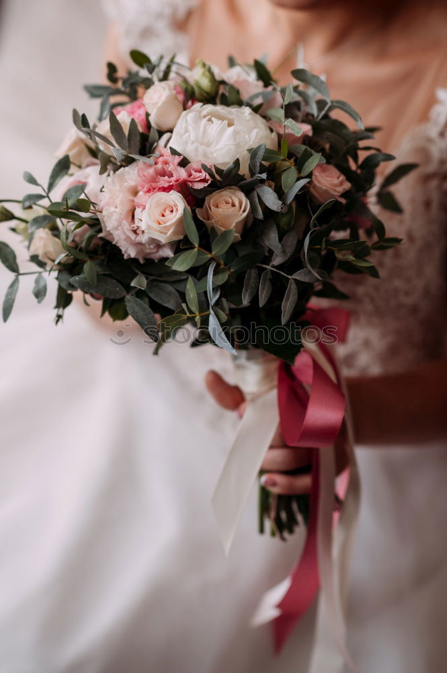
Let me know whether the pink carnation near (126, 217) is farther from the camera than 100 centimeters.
no
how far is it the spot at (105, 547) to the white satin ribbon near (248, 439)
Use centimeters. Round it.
Estimated: 18 centimeters.
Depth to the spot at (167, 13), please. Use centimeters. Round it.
89 centimeters, roughly.
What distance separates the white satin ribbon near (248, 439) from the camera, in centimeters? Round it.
About 66 centimeters.
